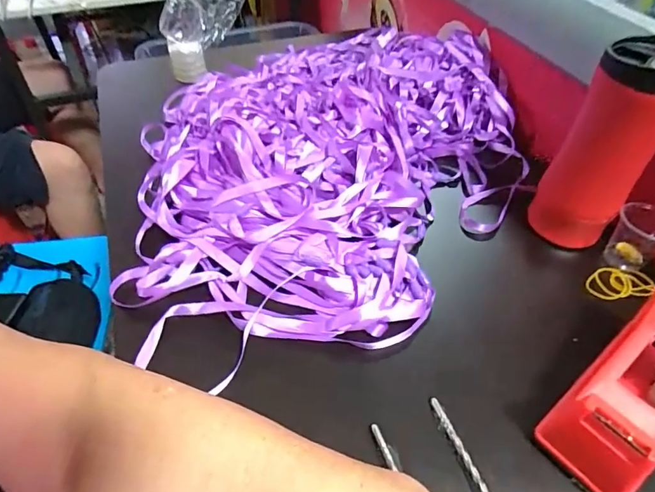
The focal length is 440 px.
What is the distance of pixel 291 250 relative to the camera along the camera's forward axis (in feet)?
1.325

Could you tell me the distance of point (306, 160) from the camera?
48.6 cm

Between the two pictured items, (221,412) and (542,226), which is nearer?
(221,412)

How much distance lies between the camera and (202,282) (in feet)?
1.289

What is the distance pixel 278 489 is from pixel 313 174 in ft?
1.021

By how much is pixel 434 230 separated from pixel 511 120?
0.599ft

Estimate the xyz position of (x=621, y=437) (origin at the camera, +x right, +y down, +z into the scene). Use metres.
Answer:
(0.170, 0.110, 0.260)

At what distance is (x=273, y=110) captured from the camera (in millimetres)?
540

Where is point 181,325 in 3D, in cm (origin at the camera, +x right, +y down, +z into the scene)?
(-12.6, 6.8, 38.2)

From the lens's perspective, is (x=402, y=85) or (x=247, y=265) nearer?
(x=247, y=265)

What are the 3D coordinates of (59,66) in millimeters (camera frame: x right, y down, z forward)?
(-777, -521, 1244)

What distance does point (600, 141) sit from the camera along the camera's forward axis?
0.368 m

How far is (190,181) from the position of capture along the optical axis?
45.2cm

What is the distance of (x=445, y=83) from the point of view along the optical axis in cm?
54.5

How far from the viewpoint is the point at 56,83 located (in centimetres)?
122.3

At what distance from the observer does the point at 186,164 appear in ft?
1.470

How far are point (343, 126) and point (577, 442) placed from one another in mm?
374

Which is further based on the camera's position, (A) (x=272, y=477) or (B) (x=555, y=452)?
(B) (x=555, y=452)

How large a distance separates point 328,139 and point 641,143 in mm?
295

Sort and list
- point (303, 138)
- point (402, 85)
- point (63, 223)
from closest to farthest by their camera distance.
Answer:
point (303, 138), point (402, 85), point (63, 223)

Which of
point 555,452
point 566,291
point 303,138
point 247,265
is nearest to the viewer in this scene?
point 555,452

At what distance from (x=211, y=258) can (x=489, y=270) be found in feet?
0.957
